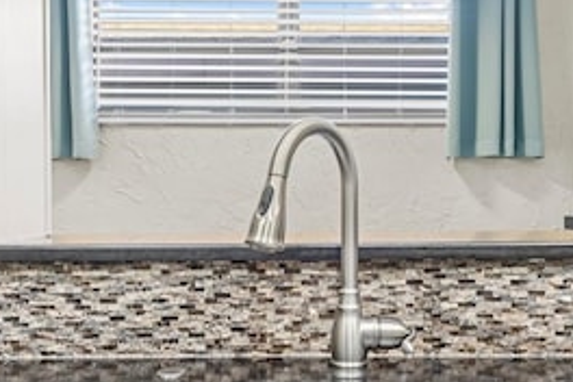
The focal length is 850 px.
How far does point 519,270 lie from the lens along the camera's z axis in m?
1.23

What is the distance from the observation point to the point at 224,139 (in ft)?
12.9

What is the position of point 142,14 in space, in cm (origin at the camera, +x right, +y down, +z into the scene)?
(-66, -81, 402)

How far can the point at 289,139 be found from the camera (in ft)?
3.62

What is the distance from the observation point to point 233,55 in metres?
3.96

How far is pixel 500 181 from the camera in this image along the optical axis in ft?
12.7

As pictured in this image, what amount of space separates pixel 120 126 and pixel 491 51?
1.72m

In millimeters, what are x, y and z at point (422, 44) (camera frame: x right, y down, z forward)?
(635, -680, 3957)

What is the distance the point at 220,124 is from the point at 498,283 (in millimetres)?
2816

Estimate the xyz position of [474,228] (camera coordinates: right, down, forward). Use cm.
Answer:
(86, 18, 384)

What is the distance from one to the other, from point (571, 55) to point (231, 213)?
1.75 meters

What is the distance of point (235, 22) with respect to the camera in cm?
398

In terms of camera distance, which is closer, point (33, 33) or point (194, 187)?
point (33, 33)

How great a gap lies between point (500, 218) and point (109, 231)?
5.88 ft

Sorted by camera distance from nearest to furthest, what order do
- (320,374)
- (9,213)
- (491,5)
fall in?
(320,374) → (9,213) → (491,5)

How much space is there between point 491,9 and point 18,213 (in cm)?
290

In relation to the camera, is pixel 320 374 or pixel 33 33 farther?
pixel 33 33

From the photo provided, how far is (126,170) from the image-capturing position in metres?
3.96

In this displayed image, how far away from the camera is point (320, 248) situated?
1.24 m

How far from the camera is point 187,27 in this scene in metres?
3.98

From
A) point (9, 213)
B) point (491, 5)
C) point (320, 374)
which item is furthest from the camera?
point (491, 5)

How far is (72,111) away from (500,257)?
293 centimetres

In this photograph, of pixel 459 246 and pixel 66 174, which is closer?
pixel 459 246
